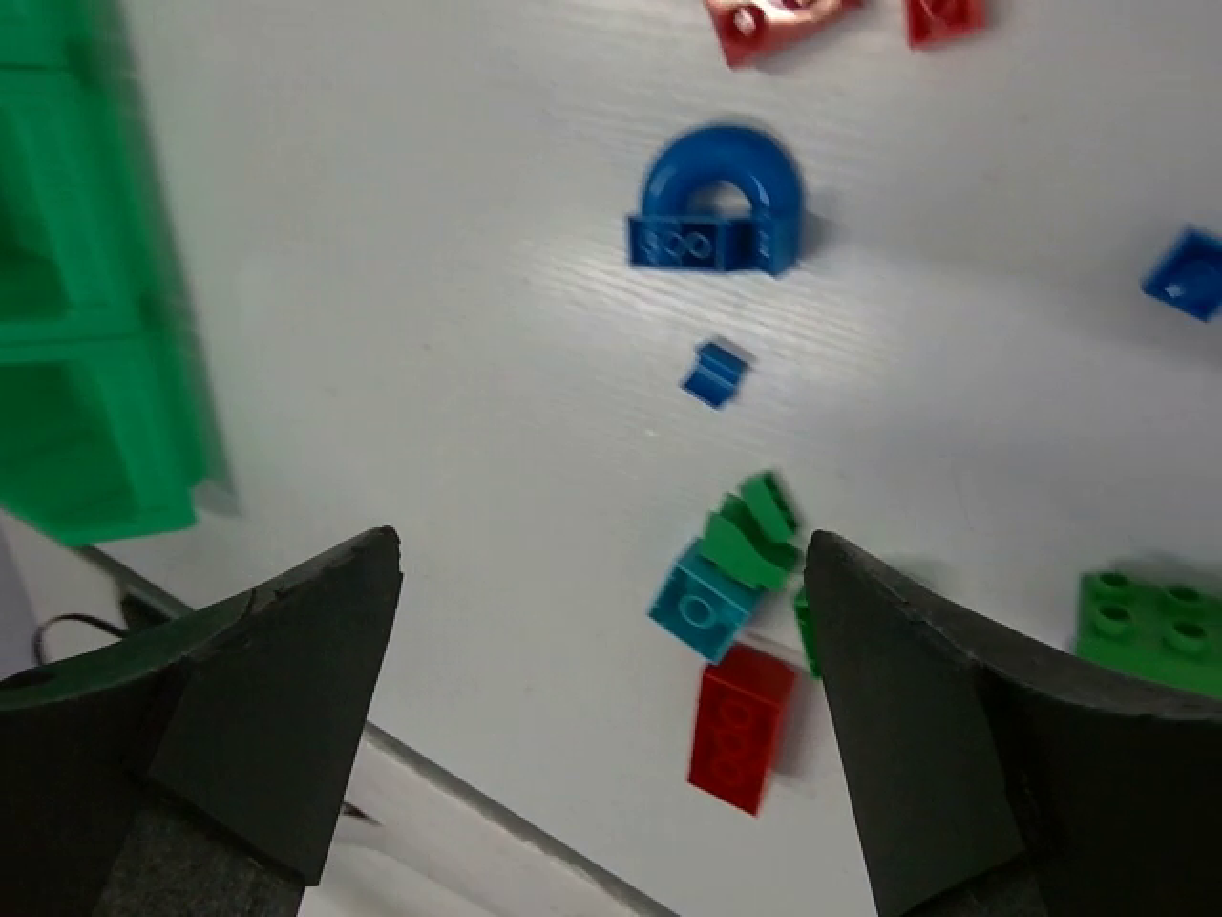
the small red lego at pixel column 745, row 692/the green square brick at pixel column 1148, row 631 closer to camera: the green square brick
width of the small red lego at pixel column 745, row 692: 34 mm
